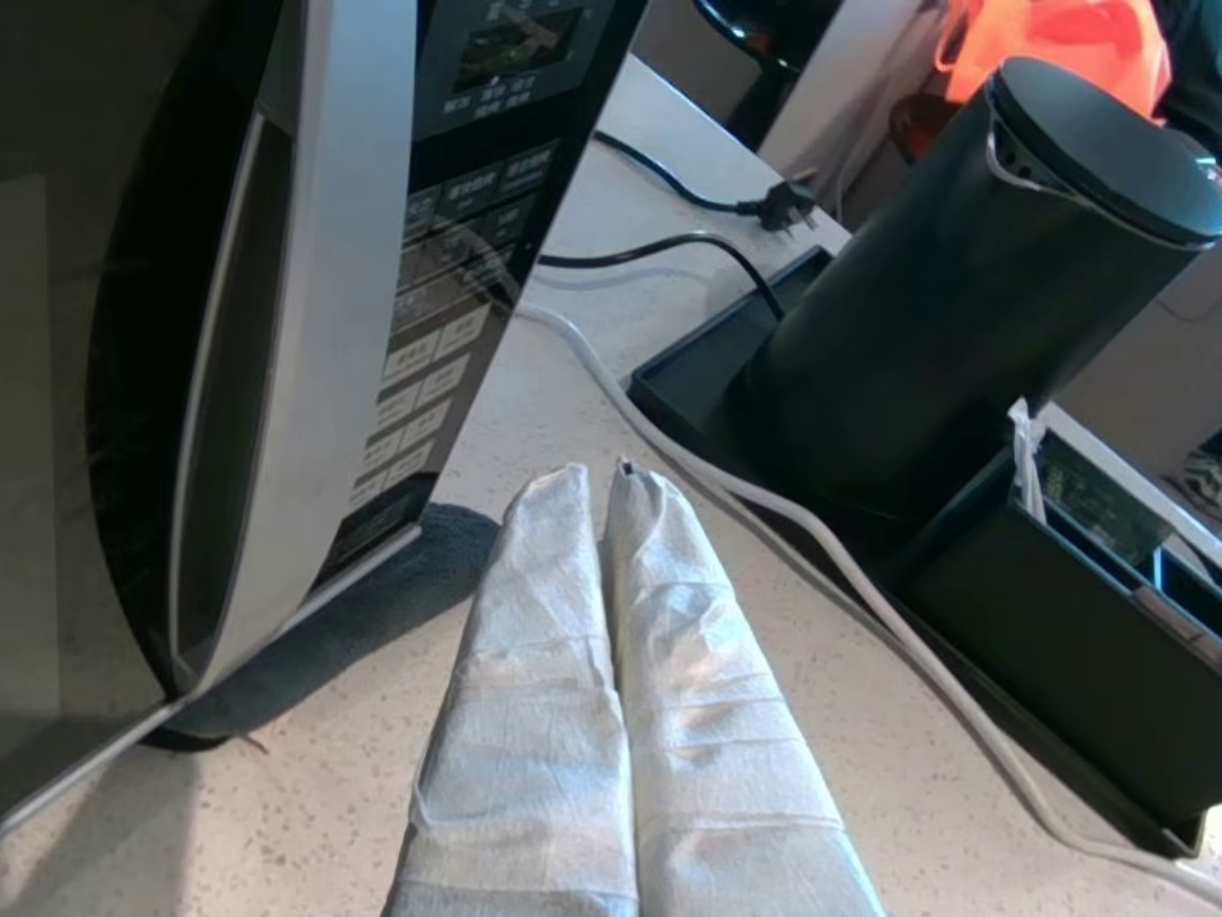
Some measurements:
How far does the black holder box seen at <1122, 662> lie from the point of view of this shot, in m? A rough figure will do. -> 0.44
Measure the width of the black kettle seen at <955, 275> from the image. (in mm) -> 115
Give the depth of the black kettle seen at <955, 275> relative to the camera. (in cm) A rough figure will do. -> 42
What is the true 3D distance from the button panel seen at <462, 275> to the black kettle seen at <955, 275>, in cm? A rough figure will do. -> 27
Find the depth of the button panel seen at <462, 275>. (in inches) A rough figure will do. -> 10
